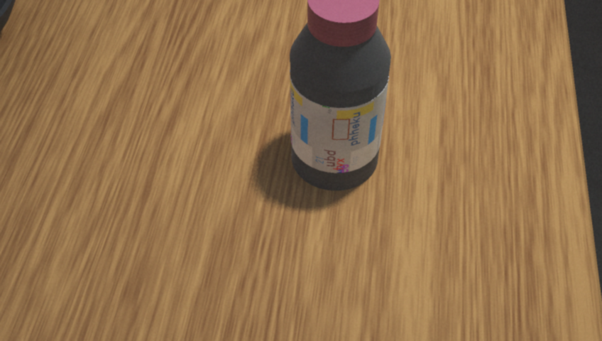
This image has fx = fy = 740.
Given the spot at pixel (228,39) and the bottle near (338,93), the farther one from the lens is the spot at pixel (228,39).
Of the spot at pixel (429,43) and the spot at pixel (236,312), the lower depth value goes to the spot at pixel (236,312).
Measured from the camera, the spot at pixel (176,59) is 43.6 centimetres away.
